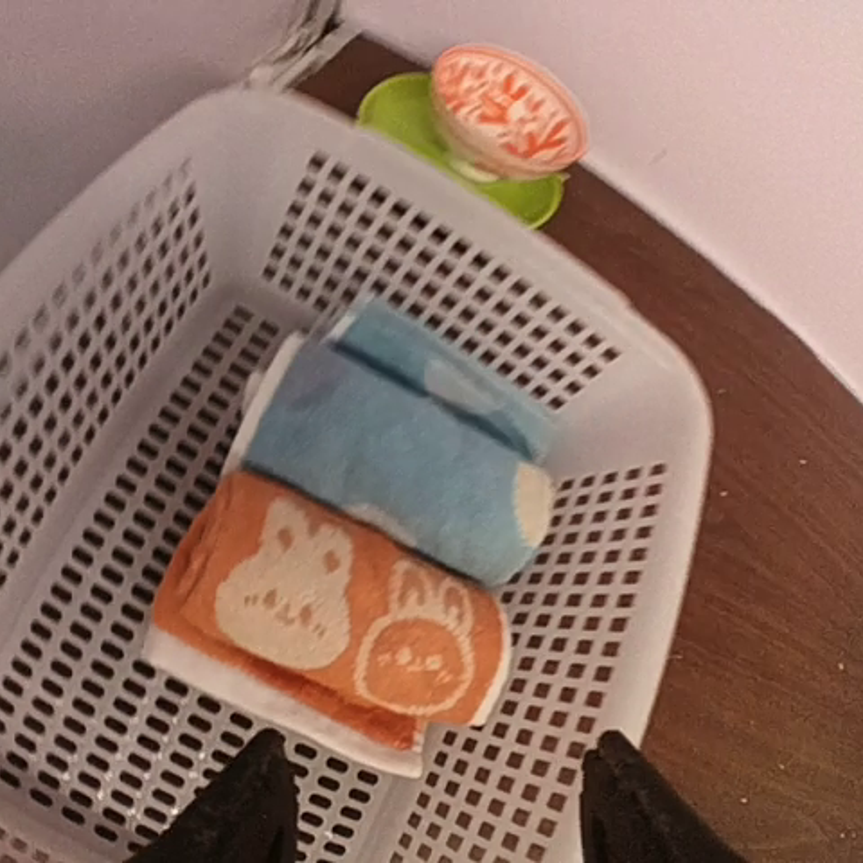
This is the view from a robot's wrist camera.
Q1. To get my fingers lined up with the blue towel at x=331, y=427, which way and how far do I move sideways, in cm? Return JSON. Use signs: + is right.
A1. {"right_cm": -4.2}

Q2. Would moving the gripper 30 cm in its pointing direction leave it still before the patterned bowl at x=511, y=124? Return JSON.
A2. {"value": true}

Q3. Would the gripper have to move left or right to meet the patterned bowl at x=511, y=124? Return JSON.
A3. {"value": "right"}

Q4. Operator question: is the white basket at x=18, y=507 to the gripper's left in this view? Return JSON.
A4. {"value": true}

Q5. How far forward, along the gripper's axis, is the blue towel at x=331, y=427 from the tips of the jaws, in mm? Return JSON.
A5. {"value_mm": 152}

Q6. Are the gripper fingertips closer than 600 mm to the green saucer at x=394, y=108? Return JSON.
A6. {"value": true}

